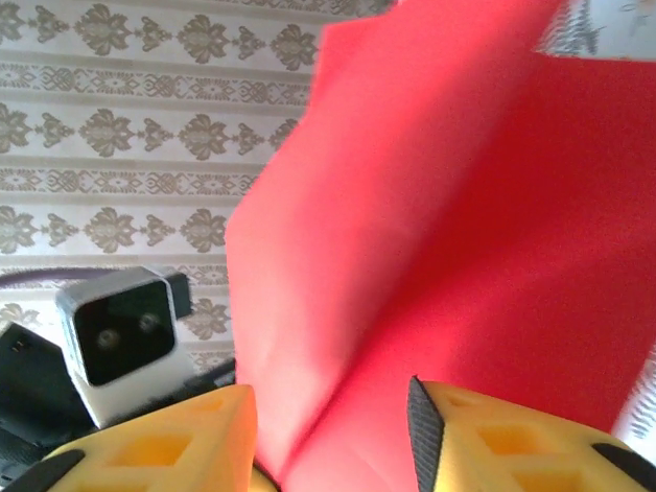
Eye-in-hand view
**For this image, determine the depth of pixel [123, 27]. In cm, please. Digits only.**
57.3

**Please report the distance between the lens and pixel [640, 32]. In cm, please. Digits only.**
23.7

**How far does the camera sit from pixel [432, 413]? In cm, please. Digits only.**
7.6

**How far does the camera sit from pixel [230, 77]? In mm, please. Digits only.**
610

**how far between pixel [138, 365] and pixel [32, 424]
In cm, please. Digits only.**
8.2

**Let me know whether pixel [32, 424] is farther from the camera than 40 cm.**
nope

